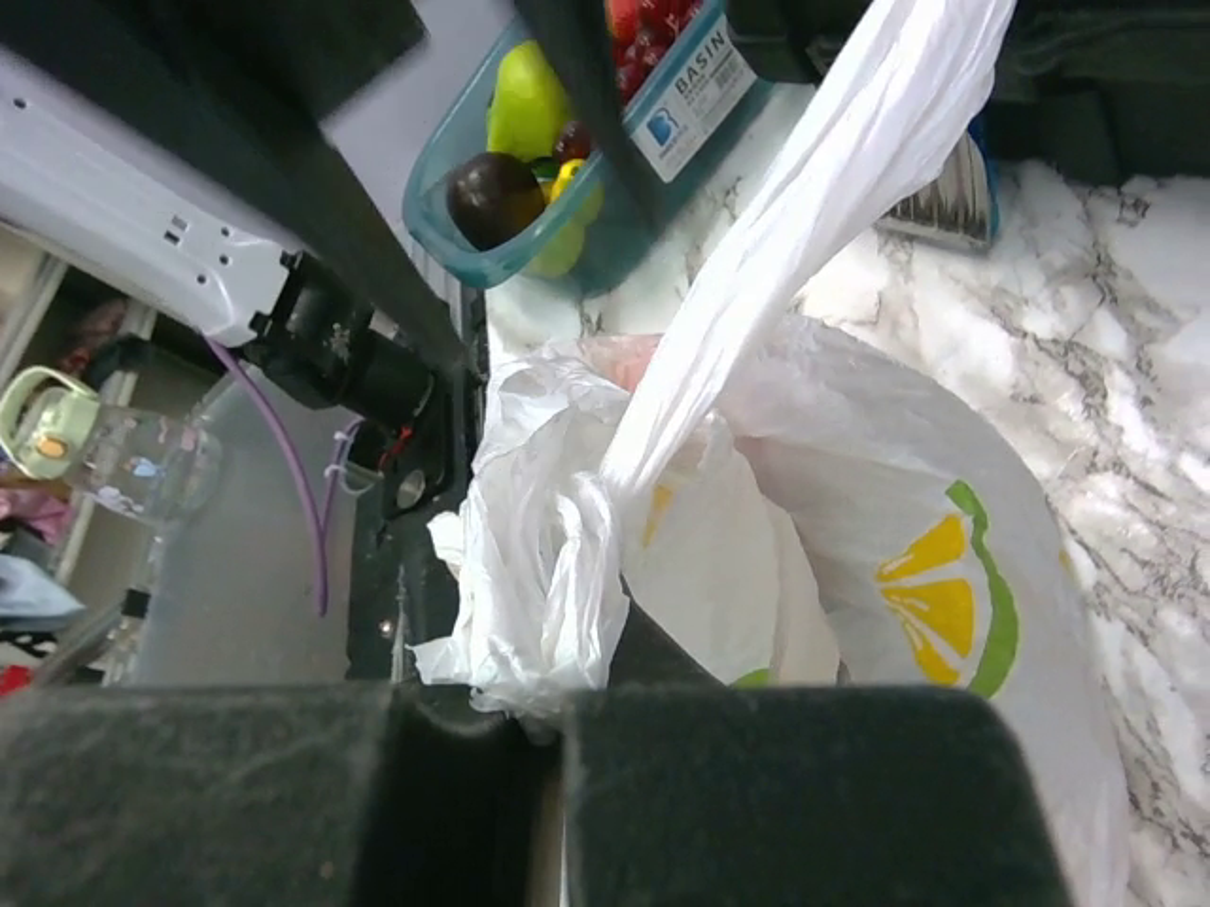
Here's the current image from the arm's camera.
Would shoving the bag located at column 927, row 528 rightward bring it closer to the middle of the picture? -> no
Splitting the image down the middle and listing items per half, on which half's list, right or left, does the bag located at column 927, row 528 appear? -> right
